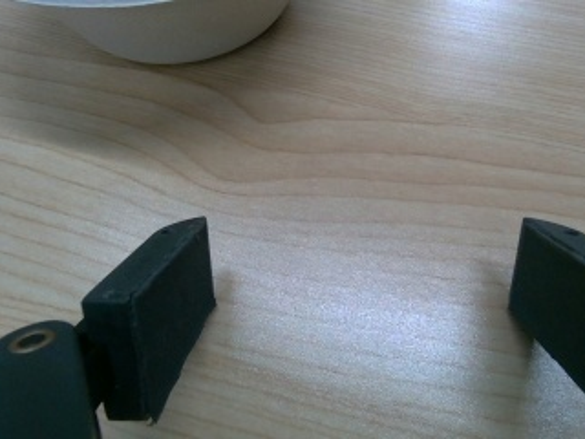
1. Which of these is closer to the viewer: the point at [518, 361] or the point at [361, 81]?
The point at [518, 361]
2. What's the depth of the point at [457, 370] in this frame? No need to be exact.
9 cm
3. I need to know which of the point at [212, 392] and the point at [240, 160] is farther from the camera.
The point at [240, 160]
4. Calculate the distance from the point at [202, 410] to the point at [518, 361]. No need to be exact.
8 cm
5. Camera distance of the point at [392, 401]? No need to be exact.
9 cm
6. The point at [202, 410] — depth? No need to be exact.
9 cm
